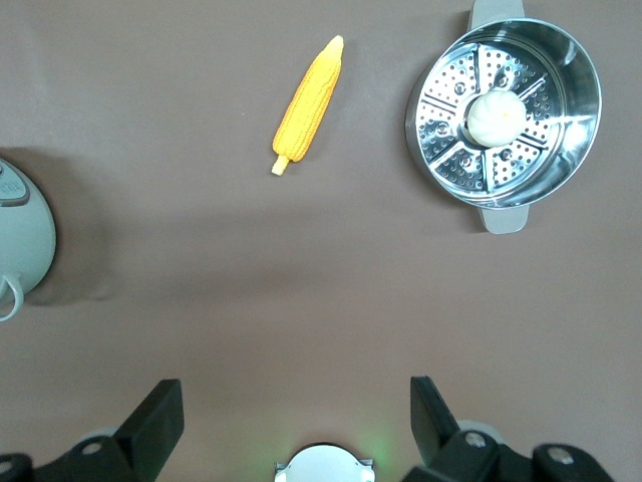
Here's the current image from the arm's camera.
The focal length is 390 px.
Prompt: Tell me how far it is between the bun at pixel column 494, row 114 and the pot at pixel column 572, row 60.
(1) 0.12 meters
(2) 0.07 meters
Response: (1)

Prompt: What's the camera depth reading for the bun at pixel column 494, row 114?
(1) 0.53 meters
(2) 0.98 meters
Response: (1)

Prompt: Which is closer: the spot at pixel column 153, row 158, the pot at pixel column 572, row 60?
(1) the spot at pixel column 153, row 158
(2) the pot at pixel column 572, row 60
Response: (2)

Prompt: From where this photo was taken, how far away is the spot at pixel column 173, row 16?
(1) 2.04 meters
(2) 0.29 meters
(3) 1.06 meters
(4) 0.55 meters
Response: (4)

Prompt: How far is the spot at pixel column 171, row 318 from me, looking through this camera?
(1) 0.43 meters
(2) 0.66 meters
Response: (2)

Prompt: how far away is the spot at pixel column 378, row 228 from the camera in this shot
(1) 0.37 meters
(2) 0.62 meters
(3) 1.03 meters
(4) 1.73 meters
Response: (2)

